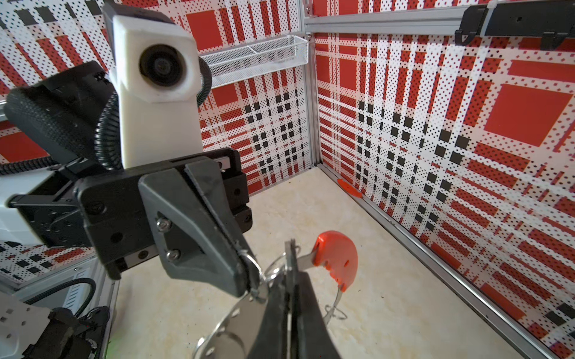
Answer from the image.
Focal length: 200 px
> fingertips to the red segment @ 520,120, forward component along the gripper's axis only?
approximately 22.8 cm
> How far left or right should I steer the arm to line up with the red segment @ 520,120?
right by 33.4 cm
> As viewed from the wrist camera, by how much is the red segment @ 520,120 above or below the gripper's line?
up by 2.4 cm
